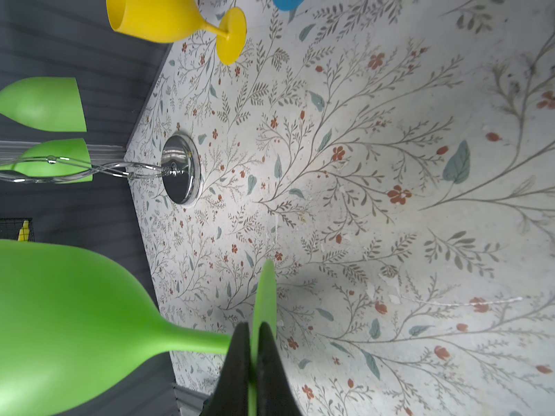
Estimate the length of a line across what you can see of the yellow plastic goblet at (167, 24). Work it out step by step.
Real size: about 18.3 cm
Edges: (108, 14), (245, 38)
Size in the image = sqrt((245 - 108)^2 + (38 - 14)^2) = 139 px
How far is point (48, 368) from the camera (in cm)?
9.1
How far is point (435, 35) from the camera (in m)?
0.198
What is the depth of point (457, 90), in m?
0.192
